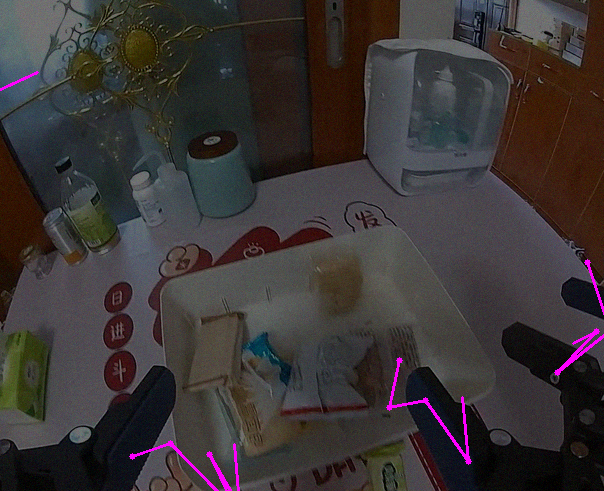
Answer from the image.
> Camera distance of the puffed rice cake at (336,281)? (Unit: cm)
~38.7 cm
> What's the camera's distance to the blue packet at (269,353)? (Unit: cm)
~32.7 cm
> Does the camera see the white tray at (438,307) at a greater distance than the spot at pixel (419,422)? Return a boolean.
True
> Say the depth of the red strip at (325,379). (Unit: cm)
~28.4 cm
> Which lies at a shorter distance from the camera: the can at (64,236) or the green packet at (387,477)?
The green packet
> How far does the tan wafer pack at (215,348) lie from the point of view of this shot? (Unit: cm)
~34.4 cm
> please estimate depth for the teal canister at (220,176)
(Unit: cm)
~50.4 cm
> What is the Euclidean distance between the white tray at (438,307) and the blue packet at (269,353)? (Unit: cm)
~20.2 cm
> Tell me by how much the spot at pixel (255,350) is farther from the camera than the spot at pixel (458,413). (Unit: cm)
~26.2 cm
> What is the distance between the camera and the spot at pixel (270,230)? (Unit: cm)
~53.5 cm
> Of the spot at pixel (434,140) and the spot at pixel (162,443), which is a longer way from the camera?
The spot at pixel (434,140)
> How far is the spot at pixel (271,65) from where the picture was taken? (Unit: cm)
~53.0 cm
